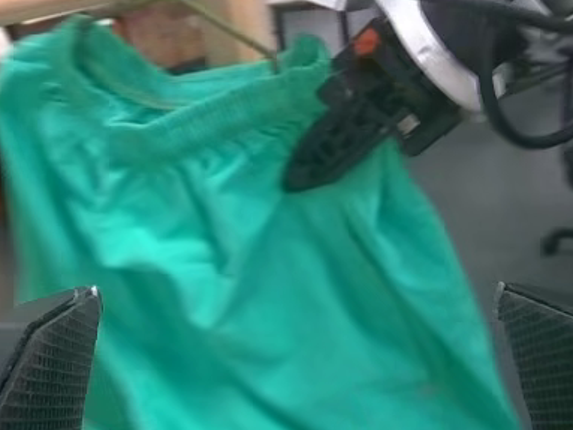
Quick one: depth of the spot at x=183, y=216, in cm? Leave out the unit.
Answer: 30.5
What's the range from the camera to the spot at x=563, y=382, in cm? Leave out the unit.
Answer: 8.7
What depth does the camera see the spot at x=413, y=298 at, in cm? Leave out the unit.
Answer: 29.5
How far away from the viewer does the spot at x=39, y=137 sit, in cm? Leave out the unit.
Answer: 30.2
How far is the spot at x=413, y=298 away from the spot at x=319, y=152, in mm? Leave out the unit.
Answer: 86
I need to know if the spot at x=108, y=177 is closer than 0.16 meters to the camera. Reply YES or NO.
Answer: NO.
